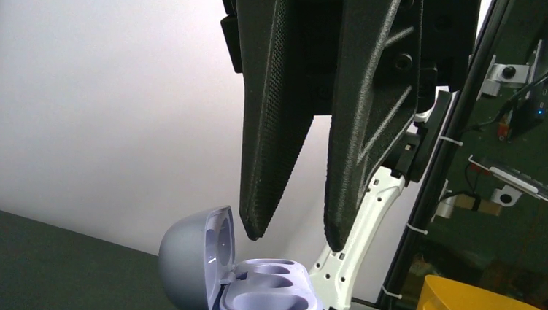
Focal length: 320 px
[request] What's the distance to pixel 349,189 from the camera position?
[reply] 8.6 cm
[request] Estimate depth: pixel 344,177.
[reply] 8.5 cm
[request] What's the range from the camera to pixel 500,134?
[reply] 67.3 cm
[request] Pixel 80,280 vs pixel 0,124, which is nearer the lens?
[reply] pixel 80,280
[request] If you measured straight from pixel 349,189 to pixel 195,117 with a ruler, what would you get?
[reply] 60.5 cm
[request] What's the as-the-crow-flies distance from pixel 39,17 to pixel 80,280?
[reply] 51.5 cm
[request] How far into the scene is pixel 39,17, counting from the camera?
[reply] 61.9 cm
